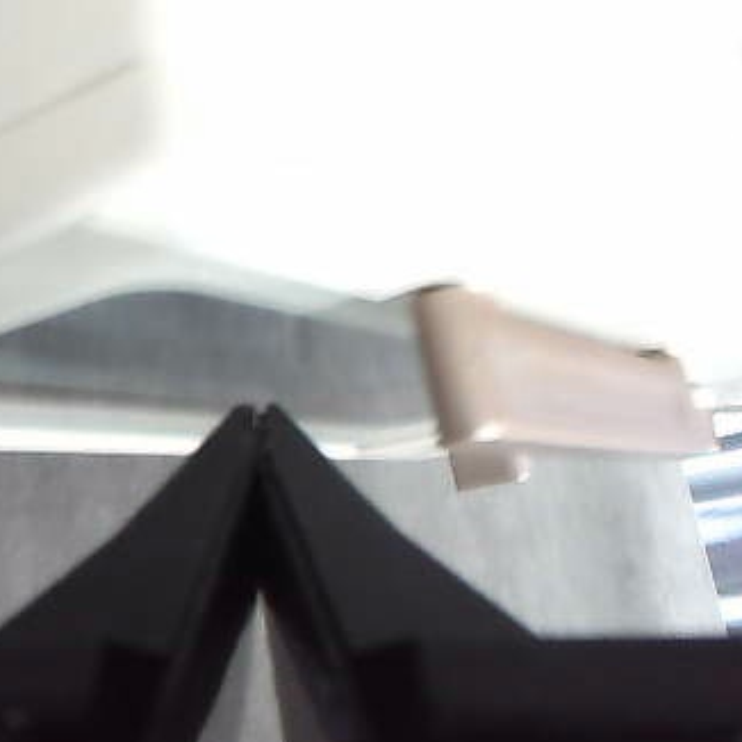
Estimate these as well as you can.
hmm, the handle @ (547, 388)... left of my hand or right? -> Right.
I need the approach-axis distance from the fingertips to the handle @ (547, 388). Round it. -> 7 centimeters.
